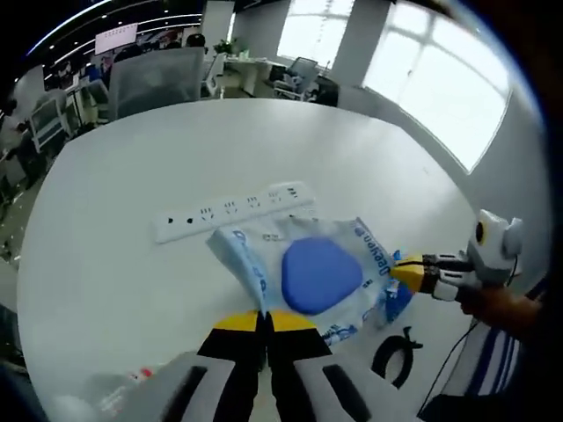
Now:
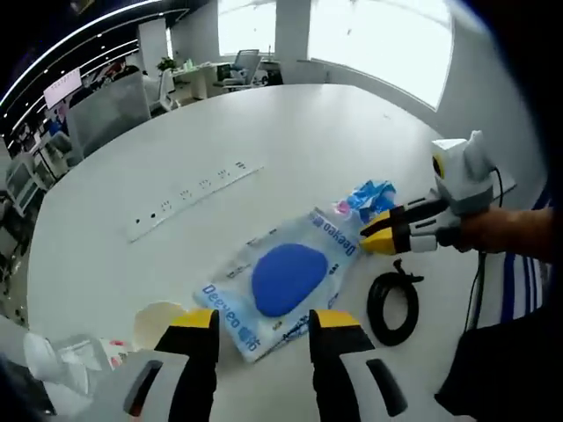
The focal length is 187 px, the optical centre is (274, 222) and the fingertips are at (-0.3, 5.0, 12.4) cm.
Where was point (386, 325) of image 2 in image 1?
[384, 376]
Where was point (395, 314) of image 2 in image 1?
[392, 370]
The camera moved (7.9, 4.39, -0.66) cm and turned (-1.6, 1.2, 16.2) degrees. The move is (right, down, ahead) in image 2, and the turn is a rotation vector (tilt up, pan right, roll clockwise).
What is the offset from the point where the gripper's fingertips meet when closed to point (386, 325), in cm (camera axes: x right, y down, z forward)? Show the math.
Same point in image 1: (384, 376)
Lens distortion: too large to triangulate
Depth: about 19.5 cm
Right of the camera: about 15.5 cm
Down from the camera: about 14.3 cm
Offset = (right, down, depth) - fingertips = (15.5, 14.3, 19.5) - (-0.3, 5.0, 12.4) = (15.8, 9.3, 7.1) cm
Would closing now pinch that exact spot? no
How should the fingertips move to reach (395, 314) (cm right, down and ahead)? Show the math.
Same point in image 1: (392, 370)
Lens distortion: too large to triangulate
Depth: about 20.3 cm
Right of the camera: about 17.3 cm
Down from the camera: about 13.2 cm
Offset = (right, down, depth) - fingertips = (17.3, 13.2, 20.3) - (-0.3, 5.0, 12.4) = (17.6, 8.2, 7.9) cm
Would closing now pinch that exact spot? no
